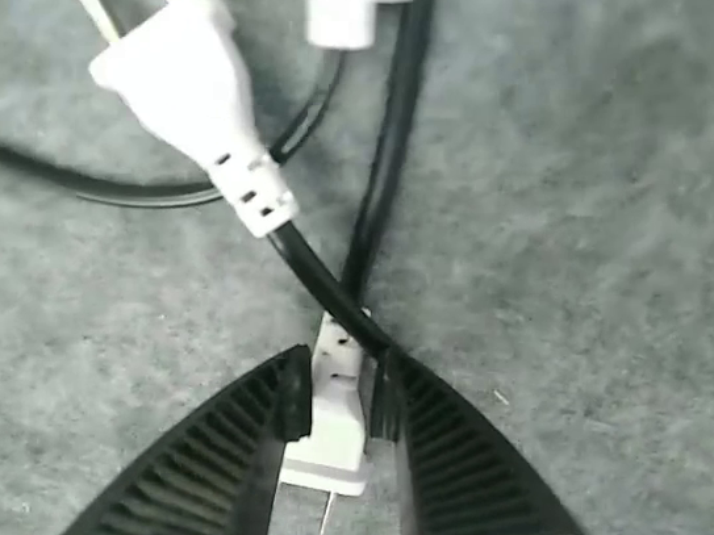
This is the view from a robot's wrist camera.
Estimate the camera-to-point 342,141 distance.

11.3 cm

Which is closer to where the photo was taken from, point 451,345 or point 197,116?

Point 197,116

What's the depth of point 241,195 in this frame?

9.7 cm

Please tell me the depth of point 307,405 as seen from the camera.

11.3 cm

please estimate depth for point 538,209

11.6 cm

